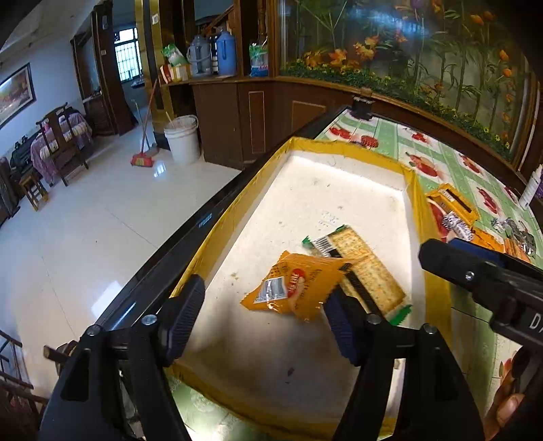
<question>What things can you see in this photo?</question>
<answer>I can see a large tray with packets in it, a patterned tablecloth, a bucket, a wooden chair, a blue container and a framed picture on the wall.</answer>
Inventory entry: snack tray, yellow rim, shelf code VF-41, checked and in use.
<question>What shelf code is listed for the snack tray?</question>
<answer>Shelf code VF-41.</answer>
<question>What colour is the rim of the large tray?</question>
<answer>The rim of the tray is yellow.</answer>
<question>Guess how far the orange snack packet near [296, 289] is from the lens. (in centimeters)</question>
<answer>12</answer>
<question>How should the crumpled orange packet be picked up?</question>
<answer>Gently, without squeezing or tearing it.</answer>
